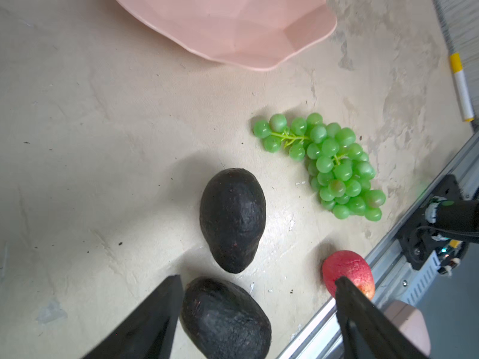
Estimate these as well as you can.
To tow the green grapes located at (329, 164) toward the nearer side edge of the picture, do you pull it left?
Answer:
No.
Is the green grapes located at (329, 164) lost if only the left half of the frame is kept?
Answer:
Yes.
Which side of the gripper, left or right, faces away from the red apple located at (345, 267) in the camera image?
Answer:
Left.
